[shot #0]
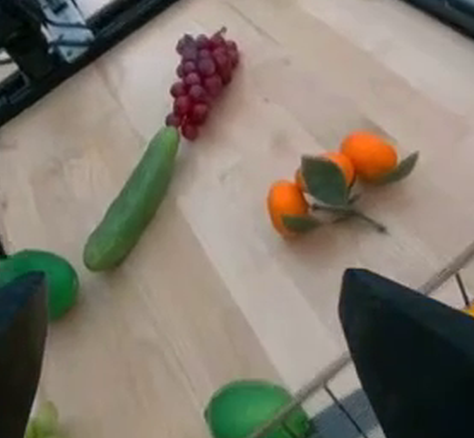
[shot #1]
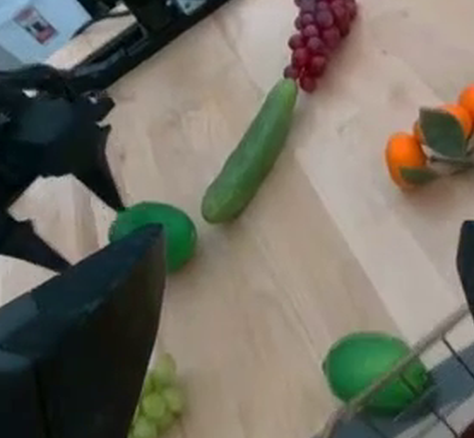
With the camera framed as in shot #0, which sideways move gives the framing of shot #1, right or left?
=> Left.
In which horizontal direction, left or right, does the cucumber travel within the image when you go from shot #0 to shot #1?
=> Right.
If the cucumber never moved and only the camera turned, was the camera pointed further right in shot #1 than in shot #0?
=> No.
